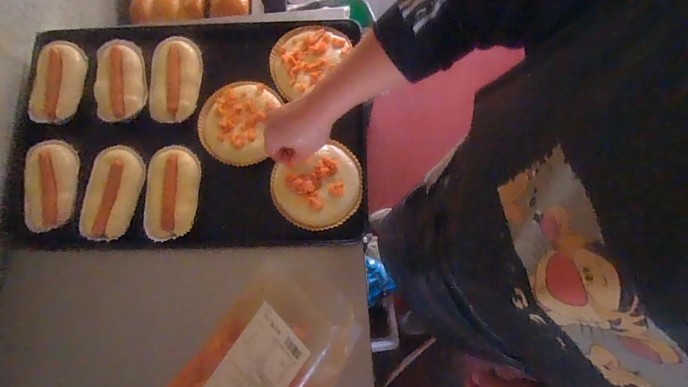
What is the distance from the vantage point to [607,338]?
0.751ft

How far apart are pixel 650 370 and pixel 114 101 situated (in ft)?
2.508

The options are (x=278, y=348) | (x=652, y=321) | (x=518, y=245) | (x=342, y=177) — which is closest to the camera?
(x=652, y=321)

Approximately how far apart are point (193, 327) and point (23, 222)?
0.353 metres

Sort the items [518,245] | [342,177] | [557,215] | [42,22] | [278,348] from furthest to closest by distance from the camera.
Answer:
[42,22] > [342,177] > [278,348] > [518,245] > [557,215]

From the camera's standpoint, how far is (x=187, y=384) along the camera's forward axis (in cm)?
52.9

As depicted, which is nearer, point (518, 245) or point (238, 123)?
point (518, 245)

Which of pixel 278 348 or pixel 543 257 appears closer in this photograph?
pixel 543 257

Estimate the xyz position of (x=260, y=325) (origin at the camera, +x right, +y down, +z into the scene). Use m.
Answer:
(-0.115, 0.181, 0.485)

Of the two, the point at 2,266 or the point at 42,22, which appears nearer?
the point at 2,266

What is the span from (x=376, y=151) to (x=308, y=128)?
986mm

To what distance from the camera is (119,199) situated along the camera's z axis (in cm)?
57.8

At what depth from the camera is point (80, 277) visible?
60.7cm

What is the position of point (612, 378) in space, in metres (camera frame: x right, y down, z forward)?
(0.185, 0.127, 0.243)

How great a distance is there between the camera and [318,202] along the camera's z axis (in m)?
0.570

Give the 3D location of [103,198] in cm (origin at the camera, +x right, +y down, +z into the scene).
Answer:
(-38.8, 0.8, 57.2)

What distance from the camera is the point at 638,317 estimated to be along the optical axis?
0.654 feet

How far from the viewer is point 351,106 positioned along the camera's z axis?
46.8 centimetres

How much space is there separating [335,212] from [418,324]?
93.9 cm

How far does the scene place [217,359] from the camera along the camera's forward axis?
0.528m

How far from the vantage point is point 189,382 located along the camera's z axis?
20.82 inches

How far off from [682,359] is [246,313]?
506 millimetres

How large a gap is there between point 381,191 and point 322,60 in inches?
35.58
